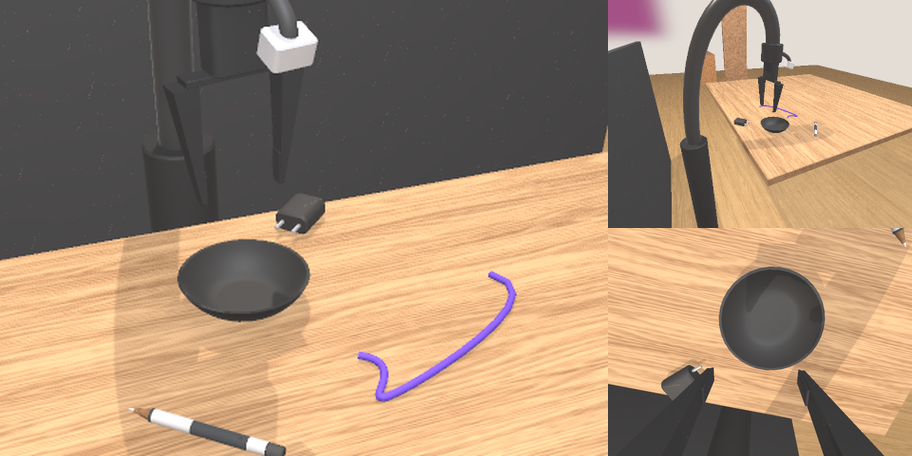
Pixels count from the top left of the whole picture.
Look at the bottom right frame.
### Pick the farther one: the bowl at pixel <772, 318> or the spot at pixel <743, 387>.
The spot at pixel <743, 387>.

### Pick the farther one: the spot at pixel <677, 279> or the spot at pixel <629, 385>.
The spot at pixel <629, 385>.

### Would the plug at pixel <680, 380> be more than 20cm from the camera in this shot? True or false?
True.

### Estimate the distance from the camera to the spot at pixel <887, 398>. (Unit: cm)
29.1cm.

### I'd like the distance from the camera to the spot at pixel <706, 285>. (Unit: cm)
23.8cm.

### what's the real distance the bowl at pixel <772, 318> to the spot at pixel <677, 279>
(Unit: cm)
12.5cm.

